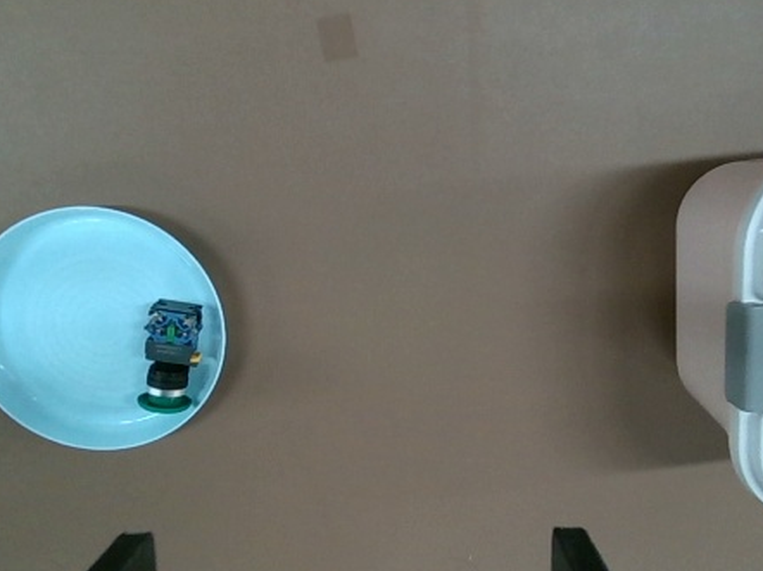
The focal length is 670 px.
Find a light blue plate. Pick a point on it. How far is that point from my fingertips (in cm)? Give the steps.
Where the fingertips would meet: at (358, 541), depth ~ 16.4 cm
Light blue plate: at (63, 288), depth ~ 48.9 cm
Ahead = object depth - fingertip depth = 48.9 - 16.4 = 32.5 cm
Right of the fingertips ~ -23.8 cm
Down from the fingertips ~ -6.2 cm
Total distance = sqrt(ahead**2 + right**2 + down**2) = sqrt(32.5**2 + (-23.8)**2 + (-6.2)**2) = 40.8 cm
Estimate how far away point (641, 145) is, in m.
0.498
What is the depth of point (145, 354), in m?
0.475
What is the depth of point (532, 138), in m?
0.491
